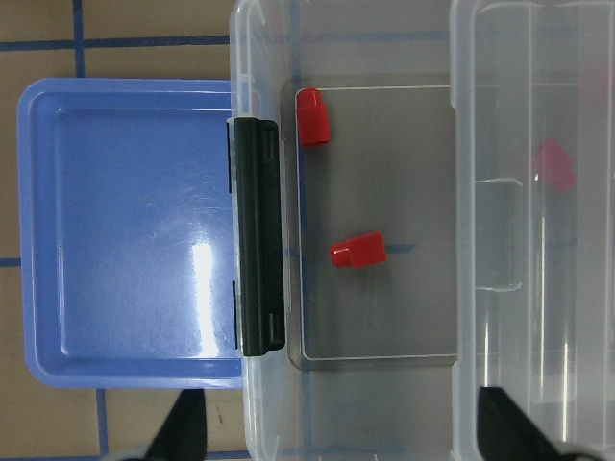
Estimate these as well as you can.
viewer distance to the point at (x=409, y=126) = 0.494 m
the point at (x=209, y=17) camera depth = 0.487 m
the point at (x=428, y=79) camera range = 0.490 m
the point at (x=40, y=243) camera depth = 0.483 m
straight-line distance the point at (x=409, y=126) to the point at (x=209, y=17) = 0.250 m
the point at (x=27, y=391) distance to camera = 0.512 m
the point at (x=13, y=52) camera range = 0.487 m
